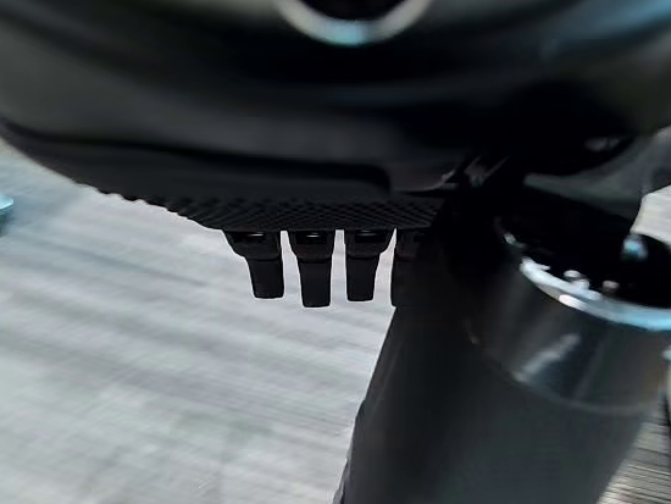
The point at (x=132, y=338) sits 66.9cm from the camera.
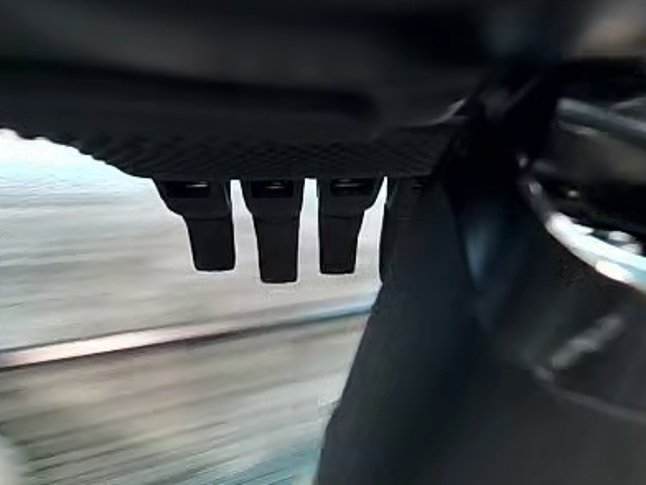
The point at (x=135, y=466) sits 53.8cm from the camera.
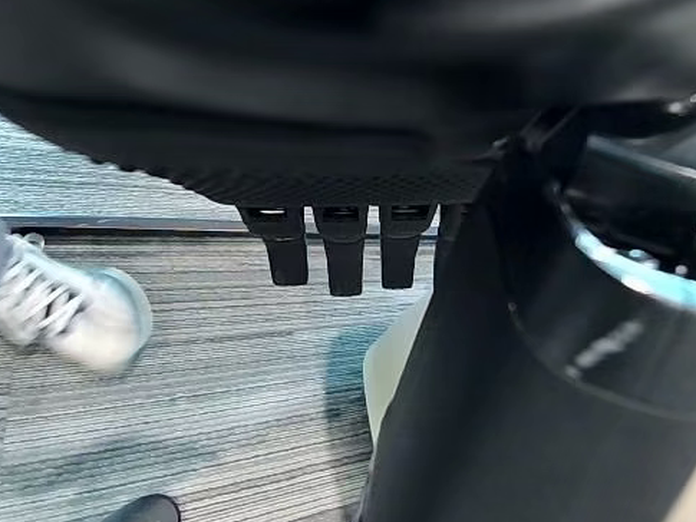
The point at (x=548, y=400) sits 6.2cm from the camera.
